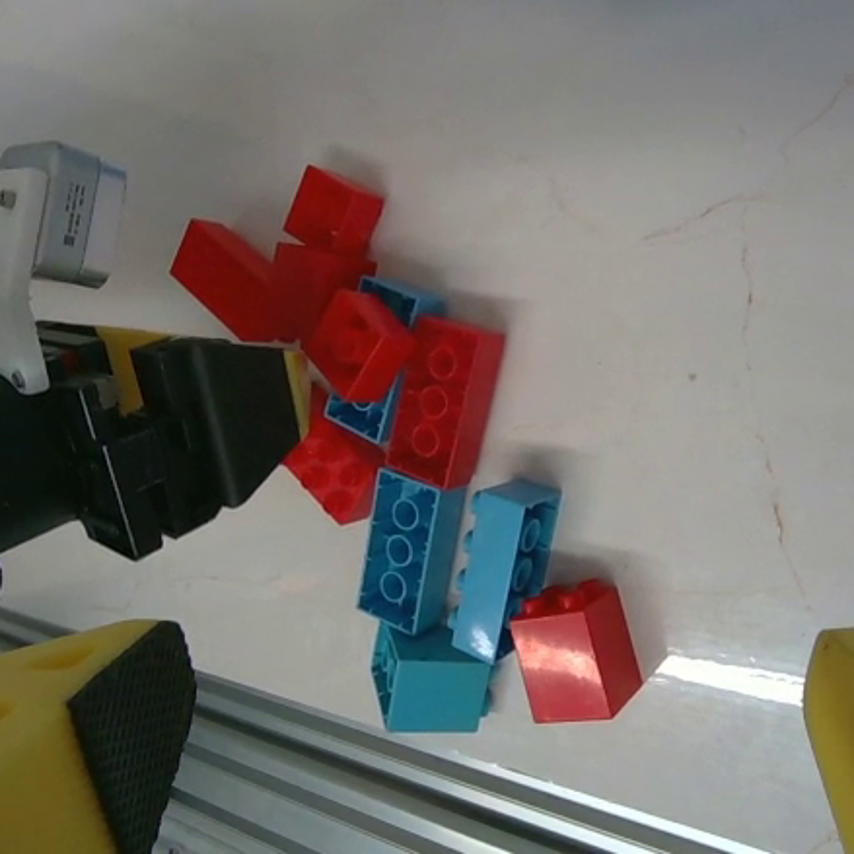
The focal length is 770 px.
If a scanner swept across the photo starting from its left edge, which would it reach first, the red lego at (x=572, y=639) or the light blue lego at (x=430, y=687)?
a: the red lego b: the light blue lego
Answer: b
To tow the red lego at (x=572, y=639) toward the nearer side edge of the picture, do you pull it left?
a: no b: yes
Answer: a
